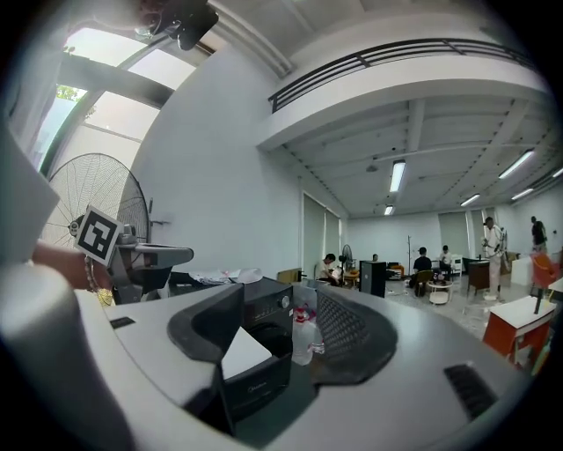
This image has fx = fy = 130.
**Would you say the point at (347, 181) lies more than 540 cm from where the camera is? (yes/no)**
no

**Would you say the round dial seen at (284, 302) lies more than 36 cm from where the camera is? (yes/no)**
yes

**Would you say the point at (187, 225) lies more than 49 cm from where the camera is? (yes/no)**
yes

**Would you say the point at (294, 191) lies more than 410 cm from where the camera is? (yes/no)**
no

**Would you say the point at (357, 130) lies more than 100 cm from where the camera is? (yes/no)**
yes

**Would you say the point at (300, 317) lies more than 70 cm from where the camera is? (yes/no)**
yes

